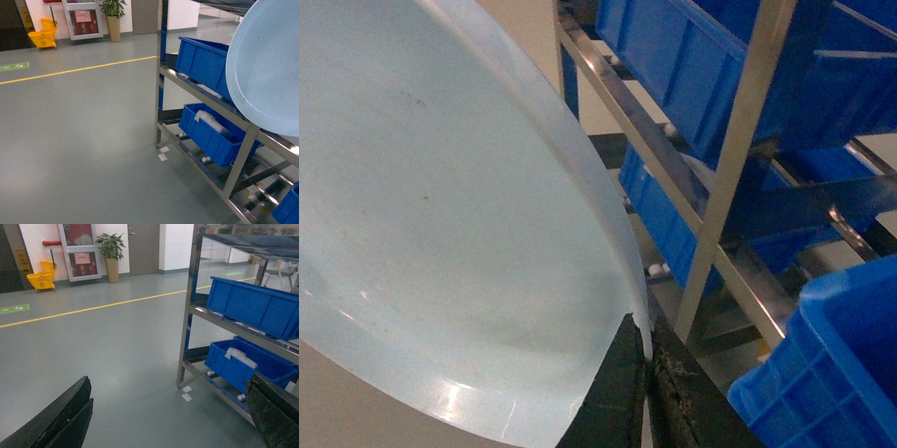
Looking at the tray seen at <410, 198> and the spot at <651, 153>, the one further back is the spot at <651, 153>.
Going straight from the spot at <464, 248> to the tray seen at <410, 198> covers 2.0 centimetres.
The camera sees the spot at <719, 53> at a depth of 56.7 centimetres.
